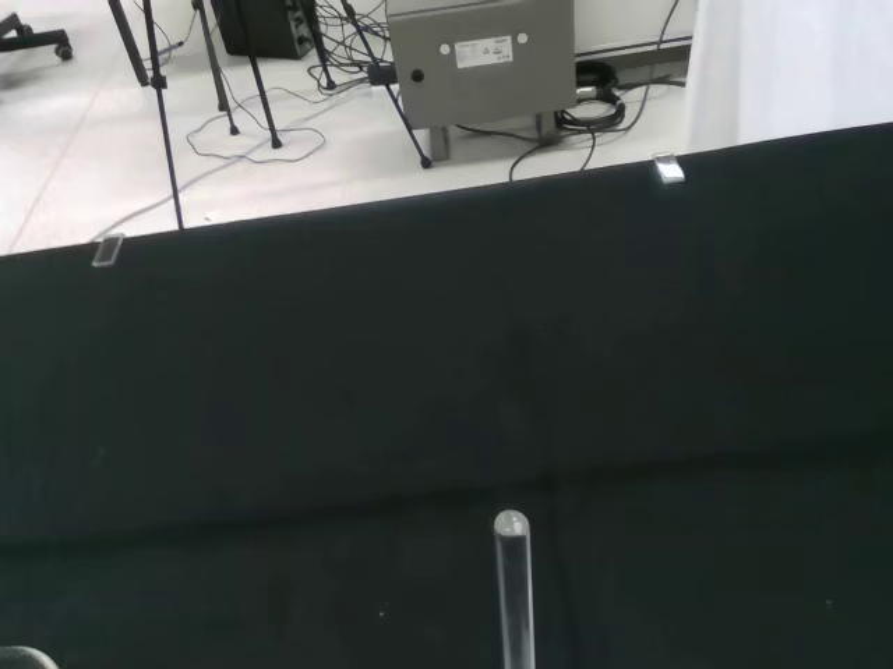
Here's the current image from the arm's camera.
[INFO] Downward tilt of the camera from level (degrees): 41
